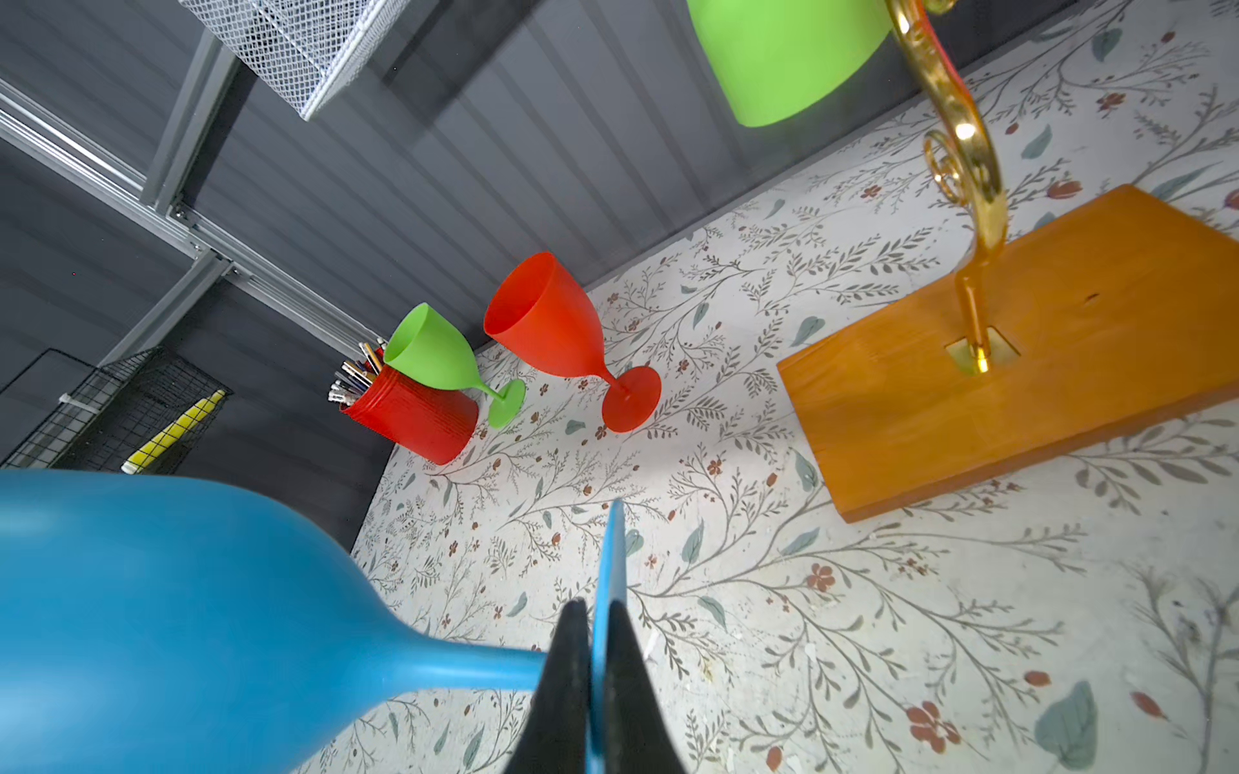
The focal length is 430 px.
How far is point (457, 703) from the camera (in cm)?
40.0
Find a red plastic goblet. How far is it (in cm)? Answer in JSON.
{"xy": [544, 320], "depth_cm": 33.8}
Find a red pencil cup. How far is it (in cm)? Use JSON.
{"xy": [423, 417], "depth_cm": 59.3}
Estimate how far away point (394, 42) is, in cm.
46.4
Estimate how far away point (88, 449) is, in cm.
53.0
